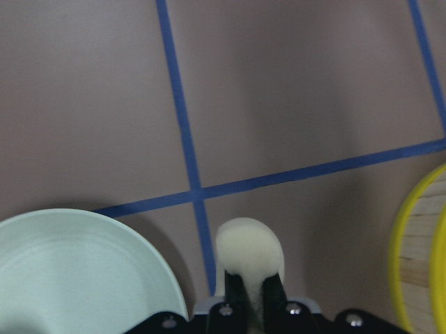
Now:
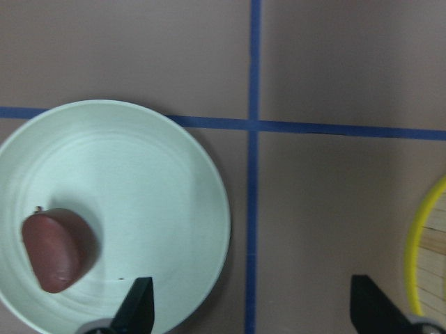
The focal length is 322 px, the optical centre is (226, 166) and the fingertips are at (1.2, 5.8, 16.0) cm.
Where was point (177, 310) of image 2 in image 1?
out of view
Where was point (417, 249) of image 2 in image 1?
[399, 284]
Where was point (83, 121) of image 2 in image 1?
[18, 237]
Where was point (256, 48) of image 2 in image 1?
[185, 118]
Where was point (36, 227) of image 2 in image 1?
out of view
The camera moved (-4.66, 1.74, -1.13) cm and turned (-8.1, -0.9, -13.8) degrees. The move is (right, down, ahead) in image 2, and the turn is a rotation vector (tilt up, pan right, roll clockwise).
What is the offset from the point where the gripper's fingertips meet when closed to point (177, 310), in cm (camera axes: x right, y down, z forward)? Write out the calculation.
Same point in image 1: out of view, so can't triangulate
Estimated depth: about 27.0 cm
Right of the camera = (x - centre x) * depth / focal length = (177 - 226) * 27.0 / 322 = -4.1 cm
Down from the camera = (y - centre y) * depth / focal length = (310 - 166) * 27.0 / 322 = 12.1 cm
From the fingertips = (right, down, depth) - fingertips = (-4.1, 12.1, 27.0) - (1.2, 5.8, 16.0) = (-5.3, 6.3, 11.0) cm
Would the fingertips close on that exact spot? no
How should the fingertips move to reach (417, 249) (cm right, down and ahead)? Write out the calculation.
Same point in image 1: (399, 284)
Lens distortion: small
Corrected for the turn = (399, 284) rotated by (8.1, 0.9, 13.8) degrees = (370, 272)
Shift in x = 370 - 417 = -47 px
Pixels from centre = 370 - 226 = 144 px
Depth = (focal length * move right - pixels from centre * move ahead) / shift = (322 * (-4.66) - 144 * (-1.13)) / (-47) = (-1500.52 - (-162.72)) / (-47) = -1337.8 / (-47) = 28.5 cm
Right of the camera = (x - centre x) * depth / focal length = (417 - 226) * 28.5 / 322 = 16.9 cm
Down from the camera = (y - centre y) * depth / focal length = (249 - 166) * 28.5 / 322 = 7.3 cm
From the fingertips = (right, down, depth) - fingertips = (16.9, 7.3, 28.5) - (1.2, 5.8, 16.0) = (15.7, 1.5, 12.5) cm
Would the fingertips close on that exact spot? no
